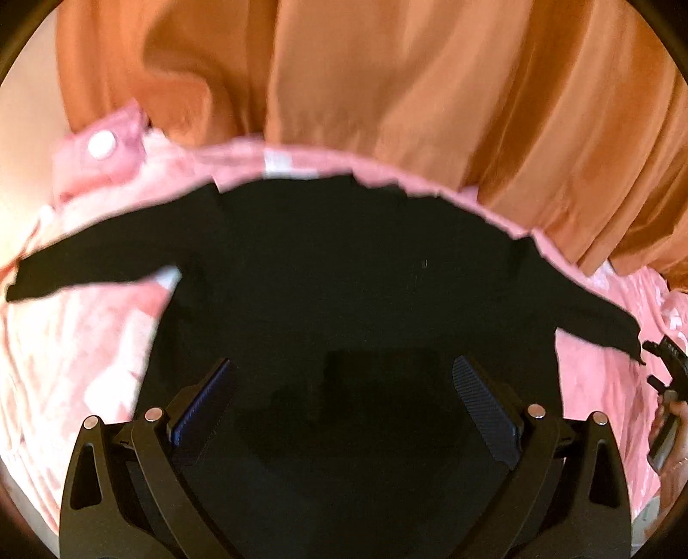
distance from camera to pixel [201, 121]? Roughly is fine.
Approx. 11 in
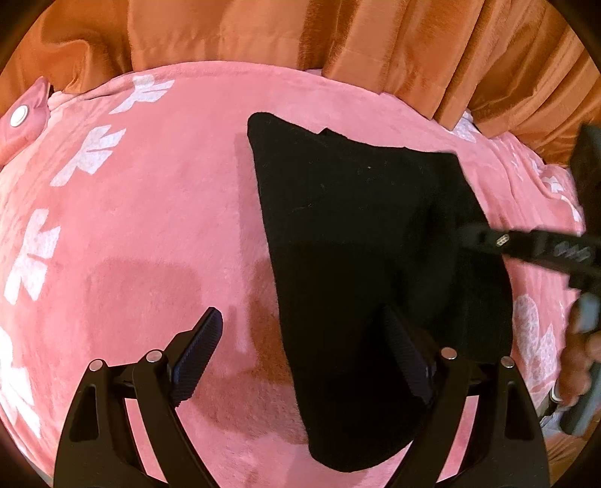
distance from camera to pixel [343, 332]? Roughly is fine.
Approx. 4 in
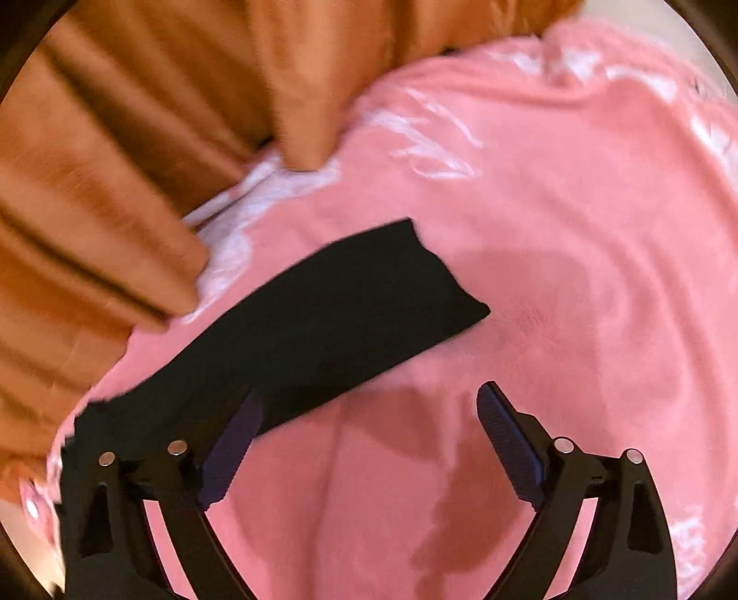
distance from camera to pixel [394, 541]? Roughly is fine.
Approx. 4 in
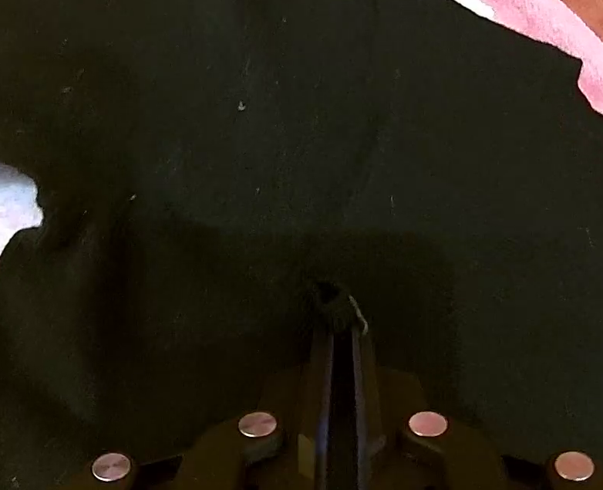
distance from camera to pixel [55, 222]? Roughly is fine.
Approx. 4 in
